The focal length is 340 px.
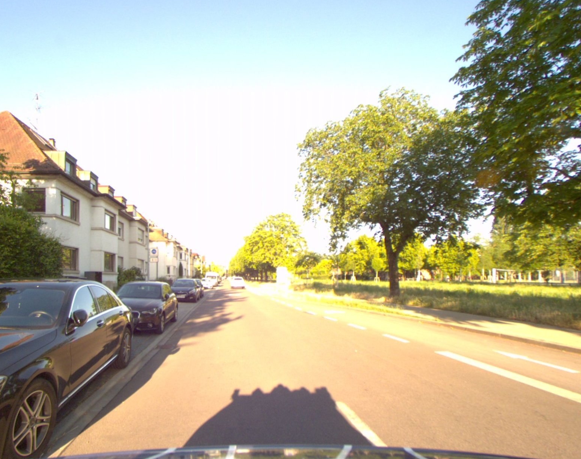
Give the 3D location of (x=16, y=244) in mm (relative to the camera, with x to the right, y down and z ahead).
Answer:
(-7571, 353, 8283)

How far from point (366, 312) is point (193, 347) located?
8287 millimetres

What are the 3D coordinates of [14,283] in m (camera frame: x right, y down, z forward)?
(-7.47, 1.39, 7.96)

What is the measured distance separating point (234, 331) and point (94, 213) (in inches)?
672

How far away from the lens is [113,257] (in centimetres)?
2391

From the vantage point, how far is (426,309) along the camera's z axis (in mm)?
14921

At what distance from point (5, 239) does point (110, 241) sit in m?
15.9

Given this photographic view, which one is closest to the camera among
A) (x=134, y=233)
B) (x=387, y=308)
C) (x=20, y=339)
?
(x=20, y=339)

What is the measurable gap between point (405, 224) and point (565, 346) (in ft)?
37.6

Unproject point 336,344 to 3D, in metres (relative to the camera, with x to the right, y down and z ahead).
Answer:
(1.02, 2.70, 8.00)

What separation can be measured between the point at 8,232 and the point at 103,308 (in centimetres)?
597

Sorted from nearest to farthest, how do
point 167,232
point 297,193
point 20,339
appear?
point 20,339, point 297,193, point 167,232

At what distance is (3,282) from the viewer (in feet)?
24.9

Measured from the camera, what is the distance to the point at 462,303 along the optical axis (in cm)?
1627

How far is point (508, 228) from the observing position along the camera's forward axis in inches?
430

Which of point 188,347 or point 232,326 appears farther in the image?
point 232,326

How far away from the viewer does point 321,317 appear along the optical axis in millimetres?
13099

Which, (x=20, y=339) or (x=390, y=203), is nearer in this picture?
(x=20, y=339)

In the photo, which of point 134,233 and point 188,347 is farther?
point 134,233

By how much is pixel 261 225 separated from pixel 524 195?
160 feet

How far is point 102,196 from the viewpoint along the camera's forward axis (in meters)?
21.3

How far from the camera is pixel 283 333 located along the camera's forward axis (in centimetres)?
947

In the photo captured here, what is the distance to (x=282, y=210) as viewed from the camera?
58.6 m
